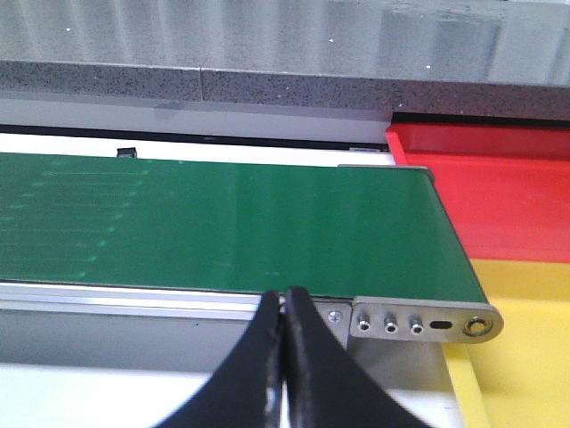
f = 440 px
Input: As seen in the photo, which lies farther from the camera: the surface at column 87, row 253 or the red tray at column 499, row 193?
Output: red tray at column 499, row 193
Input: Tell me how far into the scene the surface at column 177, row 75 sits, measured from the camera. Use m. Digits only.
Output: 0.498
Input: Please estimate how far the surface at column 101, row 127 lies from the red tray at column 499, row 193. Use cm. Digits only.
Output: 47.9
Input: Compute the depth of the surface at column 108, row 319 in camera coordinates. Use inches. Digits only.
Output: 10.0
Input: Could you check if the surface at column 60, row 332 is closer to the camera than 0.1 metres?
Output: No.
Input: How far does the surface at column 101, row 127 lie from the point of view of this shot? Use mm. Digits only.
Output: 565
